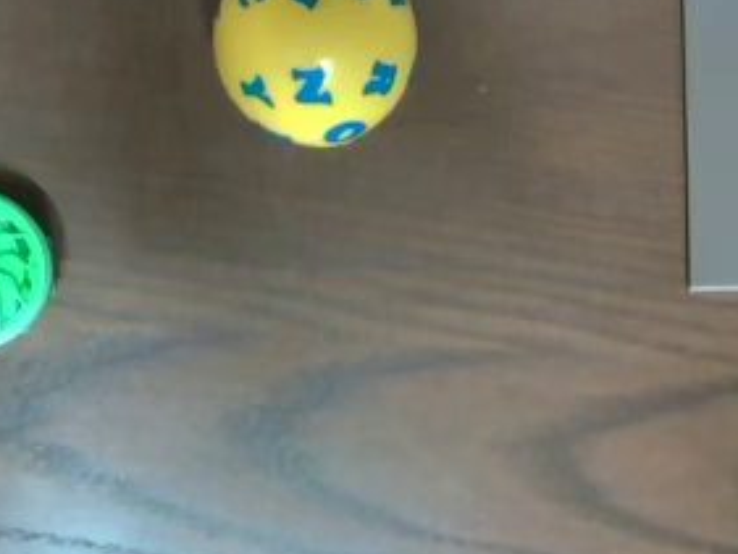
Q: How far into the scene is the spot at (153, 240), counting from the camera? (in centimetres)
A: 29.9 cm
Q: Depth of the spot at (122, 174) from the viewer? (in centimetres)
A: 29.7 cm
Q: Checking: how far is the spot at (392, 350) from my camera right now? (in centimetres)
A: 31.6 cm
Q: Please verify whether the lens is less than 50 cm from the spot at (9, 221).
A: yes
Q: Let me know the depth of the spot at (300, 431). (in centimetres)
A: 30.8 cm
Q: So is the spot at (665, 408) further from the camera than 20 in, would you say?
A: no
